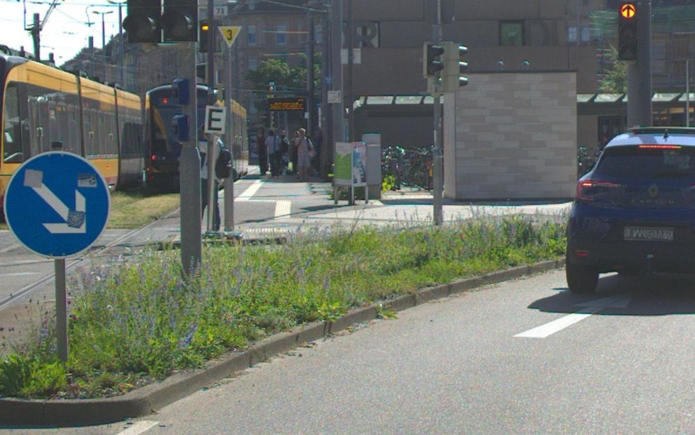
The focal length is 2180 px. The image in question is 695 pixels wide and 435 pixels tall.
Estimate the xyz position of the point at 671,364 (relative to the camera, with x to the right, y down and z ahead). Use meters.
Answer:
(2.20, 0.99, 14.79)

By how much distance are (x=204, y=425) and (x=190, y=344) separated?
1.76m

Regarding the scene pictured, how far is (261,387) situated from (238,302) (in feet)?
10.2

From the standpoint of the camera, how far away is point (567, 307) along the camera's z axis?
19.5m

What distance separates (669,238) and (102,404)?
9208 millimetres

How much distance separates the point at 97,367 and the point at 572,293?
882cm

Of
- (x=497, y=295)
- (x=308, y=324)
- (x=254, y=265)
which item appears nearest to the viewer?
(x=308, y=324)

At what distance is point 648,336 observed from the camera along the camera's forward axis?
16.9 m

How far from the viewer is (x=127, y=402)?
11.9 meters

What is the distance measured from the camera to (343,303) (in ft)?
56.3

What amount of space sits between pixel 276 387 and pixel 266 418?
130 cm

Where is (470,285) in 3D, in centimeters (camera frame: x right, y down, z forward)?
(116, 64, 2057)

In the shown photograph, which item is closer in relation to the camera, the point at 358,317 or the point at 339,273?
the point at 358,317

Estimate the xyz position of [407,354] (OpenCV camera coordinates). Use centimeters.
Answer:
(42, 96, 1538)

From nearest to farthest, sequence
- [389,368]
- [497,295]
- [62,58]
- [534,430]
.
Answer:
[534,430], [389,368], [497,295], [62,58]

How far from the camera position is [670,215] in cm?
2030

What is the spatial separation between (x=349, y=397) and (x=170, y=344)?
1110mm

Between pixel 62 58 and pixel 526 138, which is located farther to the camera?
pixel 62 58

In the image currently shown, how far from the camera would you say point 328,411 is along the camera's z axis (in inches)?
481

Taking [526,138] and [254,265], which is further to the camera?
[526,138]

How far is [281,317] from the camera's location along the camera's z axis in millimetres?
15956

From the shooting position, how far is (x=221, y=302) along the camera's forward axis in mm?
15980

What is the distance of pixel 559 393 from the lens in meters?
13.1
